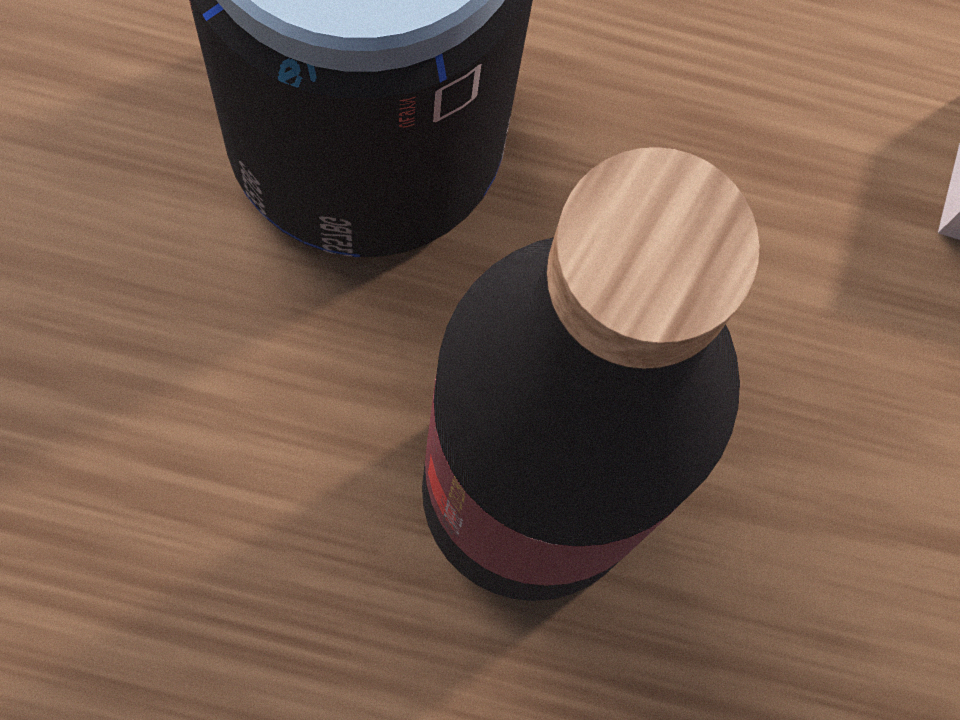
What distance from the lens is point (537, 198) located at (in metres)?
0.51

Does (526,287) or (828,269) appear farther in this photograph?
(828,269)

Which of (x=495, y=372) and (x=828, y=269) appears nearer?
(x=495, y=372)

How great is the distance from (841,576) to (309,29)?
22.2 cm

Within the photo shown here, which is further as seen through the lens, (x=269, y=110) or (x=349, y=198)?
(x=349, y=198)

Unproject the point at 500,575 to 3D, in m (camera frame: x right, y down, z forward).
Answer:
(0.005, 0.053, 0.448)

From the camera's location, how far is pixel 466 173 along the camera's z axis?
1.517 feet

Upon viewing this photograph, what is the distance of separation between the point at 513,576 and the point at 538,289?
0.15 m

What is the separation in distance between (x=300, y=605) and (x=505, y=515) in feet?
0.44

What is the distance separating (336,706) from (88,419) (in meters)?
0.10

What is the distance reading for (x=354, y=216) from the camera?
464mm

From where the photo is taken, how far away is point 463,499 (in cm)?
38.6

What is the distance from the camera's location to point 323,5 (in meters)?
0.37

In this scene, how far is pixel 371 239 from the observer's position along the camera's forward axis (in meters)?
0.48

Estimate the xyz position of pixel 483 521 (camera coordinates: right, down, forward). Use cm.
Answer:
(0.1, 3.4, 38.7)

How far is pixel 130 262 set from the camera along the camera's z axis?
50.2 centimetres

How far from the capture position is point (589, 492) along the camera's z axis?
1.115ft

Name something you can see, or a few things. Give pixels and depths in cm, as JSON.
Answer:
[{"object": "bottle", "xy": [590, 377], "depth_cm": 29.6}]
